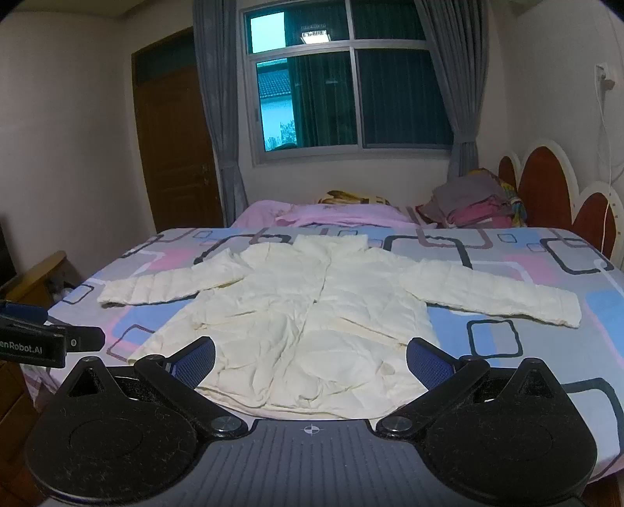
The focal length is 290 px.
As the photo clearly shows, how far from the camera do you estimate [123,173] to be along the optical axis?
7.473ft

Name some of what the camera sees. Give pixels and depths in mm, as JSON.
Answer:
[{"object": "hem", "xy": [272, 401], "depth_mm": 362}, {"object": "jacket", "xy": [312, 312], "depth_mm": 543}]

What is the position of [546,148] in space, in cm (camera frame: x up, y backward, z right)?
(67.7, -112.5, 133.7)

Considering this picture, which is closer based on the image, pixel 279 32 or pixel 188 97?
pixel 279 32

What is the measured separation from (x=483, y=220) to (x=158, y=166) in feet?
8.83

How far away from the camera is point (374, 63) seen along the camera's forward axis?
179.2cm

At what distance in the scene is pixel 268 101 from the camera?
209.1 centimetres

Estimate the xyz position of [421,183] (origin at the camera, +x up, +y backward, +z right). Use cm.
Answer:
(66.1, -208.5, 86.9)

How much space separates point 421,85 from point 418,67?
0.16 metres

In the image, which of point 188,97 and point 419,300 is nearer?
point 419,300

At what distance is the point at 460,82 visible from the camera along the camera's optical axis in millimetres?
1596

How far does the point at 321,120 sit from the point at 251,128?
573 millimetres

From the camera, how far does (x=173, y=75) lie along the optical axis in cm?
197.4

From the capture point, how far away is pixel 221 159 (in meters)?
2.15

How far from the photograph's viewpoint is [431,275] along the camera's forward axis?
2.016 feet

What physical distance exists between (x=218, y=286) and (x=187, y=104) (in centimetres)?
219.8

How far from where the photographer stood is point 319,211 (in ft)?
4.07

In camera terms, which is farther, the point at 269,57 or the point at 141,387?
the point at 269,57
